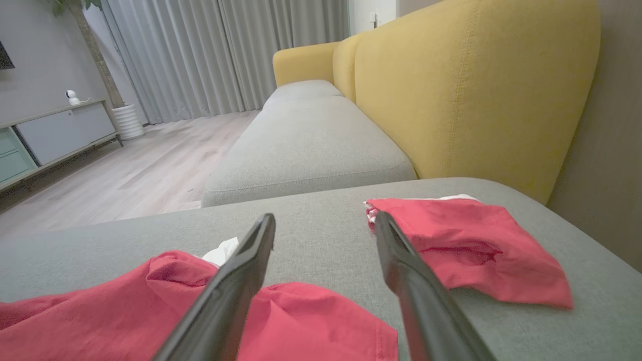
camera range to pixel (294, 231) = 33.6 cm.
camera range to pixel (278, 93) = 203.5 cm.
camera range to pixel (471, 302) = 22.1 cm.
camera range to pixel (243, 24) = 308.7 cm.
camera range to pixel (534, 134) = 49.7 cm.
